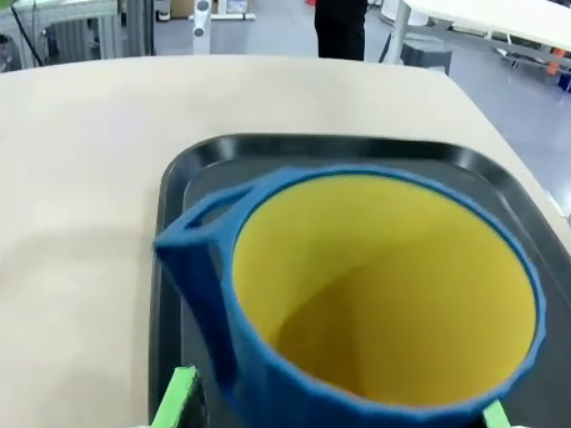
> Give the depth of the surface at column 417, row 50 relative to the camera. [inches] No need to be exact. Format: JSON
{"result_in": 69}
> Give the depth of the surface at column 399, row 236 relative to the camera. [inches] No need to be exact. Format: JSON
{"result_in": 5}
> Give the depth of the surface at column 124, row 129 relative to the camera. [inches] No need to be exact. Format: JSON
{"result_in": 14}
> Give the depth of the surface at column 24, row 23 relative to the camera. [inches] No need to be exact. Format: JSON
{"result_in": 44}
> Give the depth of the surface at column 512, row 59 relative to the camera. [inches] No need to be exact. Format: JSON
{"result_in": 132}
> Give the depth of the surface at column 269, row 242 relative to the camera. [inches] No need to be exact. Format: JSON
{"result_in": 5}
